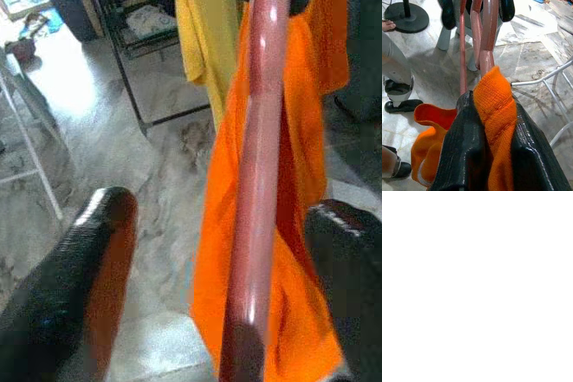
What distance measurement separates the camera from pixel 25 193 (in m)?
1.351

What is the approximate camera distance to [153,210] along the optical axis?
118.8cm

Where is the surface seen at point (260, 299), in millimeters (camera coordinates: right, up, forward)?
(17, -27, 88)

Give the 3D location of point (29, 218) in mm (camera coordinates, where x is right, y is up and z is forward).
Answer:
(-577, -99, 1252)

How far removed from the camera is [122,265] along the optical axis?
0.086 m

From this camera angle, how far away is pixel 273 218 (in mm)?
97

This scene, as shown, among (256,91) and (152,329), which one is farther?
(152,329)

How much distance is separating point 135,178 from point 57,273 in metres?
1.264

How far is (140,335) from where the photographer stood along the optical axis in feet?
2.955

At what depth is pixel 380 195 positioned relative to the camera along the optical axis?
3.364ft

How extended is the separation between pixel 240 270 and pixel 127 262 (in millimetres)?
30

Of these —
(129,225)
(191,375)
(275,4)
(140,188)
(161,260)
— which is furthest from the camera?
(140,188)

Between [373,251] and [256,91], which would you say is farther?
[256,91]

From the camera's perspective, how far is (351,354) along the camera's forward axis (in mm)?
75

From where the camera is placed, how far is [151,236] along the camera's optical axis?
3.641 feet

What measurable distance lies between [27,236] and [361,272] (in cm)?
127.9

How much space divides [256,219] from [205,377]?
836 mm

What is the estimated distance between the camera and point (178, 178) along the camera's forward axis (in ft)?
4.189

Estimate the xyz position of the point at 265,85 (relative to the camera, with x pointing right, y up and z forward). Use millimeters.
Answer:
(24, 34, 112)

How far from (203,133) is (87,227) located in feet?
4.532

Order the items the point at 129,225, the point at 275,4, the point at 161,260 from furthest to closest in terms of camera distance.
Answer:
the point at 161,260 → the point at 275,4 → the point at 129,225

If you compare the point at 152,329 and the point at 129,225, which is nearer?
the point at 129,225

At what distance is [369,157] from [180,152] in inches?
26.47
